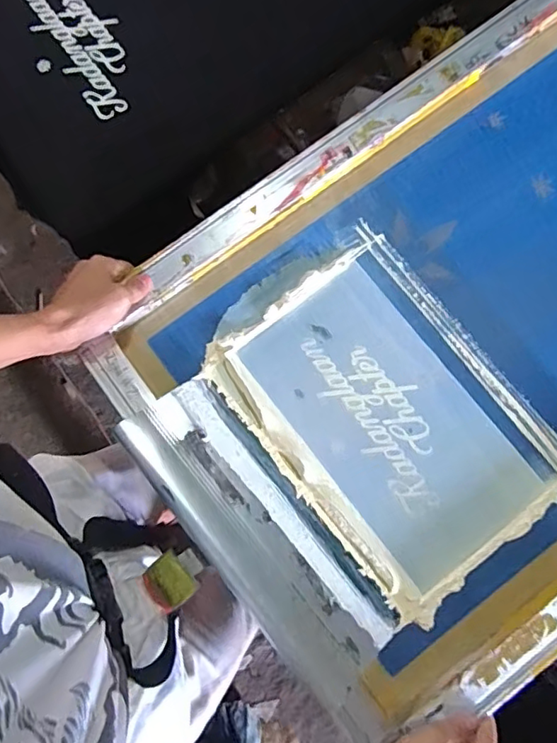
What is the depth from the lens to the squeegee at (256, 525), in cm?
52.8
